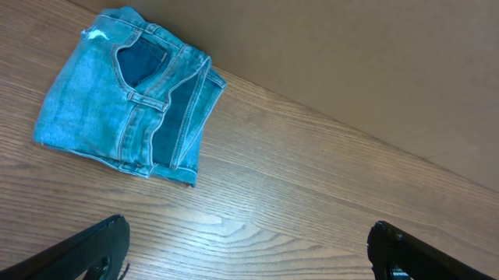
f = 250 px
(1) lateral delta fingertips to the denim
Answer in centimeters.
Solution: Something like 14.6 centimetres to the left.
